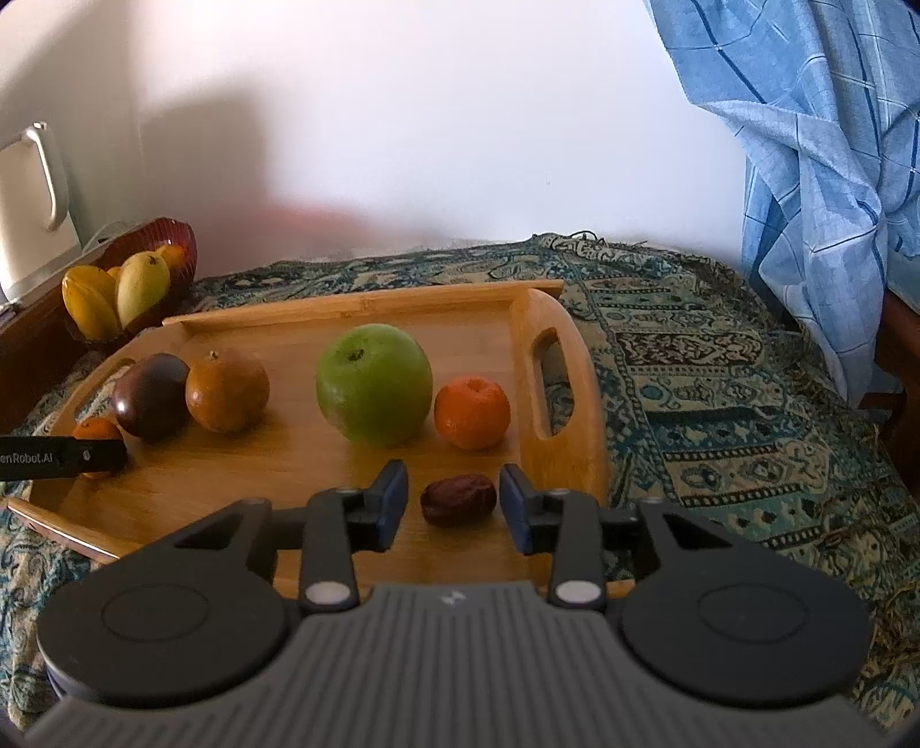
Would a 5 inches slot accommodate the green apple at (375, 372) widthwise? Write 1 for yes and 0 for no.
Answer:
1
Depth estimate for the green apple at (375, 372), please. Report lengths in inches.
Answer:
7.5 inches
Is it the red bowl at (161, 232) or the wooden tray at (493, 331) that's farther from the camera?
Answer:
the red bowl
